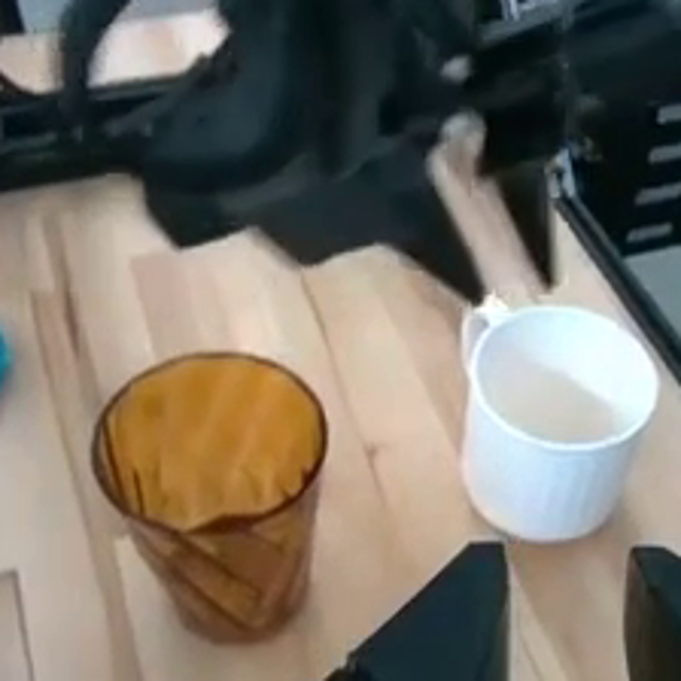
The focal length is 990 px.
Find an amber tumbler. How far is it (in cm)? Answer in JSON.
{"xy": [214, 484], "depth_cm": 46.0}
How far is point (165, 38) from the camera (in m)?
0.742
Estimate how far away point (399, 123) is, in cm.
27.6
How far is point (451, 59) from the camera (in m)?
0.291
